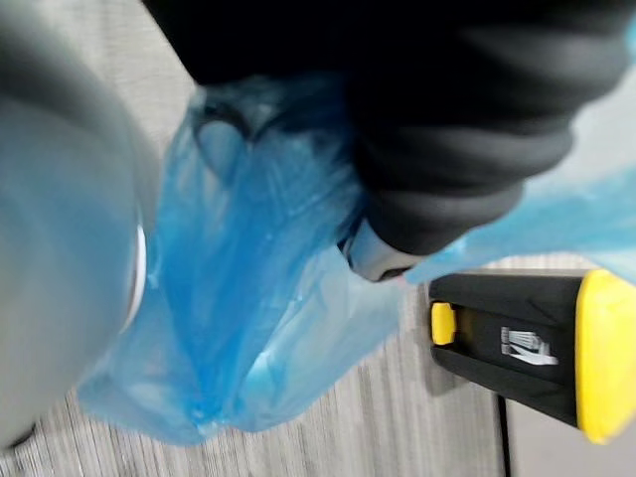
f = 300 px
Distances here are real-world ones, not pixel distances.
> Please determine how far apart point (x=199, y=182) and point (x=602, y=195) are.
15.9 cm.
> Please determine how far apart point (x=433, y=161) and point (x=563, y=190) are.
10.0 cm.
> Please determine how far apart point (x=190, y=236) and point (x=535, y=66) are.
12.9 cm.
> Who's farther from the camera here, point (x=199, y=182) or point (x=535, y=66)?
Point (x=199, y=182).
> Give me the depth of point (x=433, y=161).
5.5 cm.
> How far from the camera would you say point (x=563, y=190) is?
12.2 cm.
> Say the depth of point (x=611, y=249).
14.4 cm.
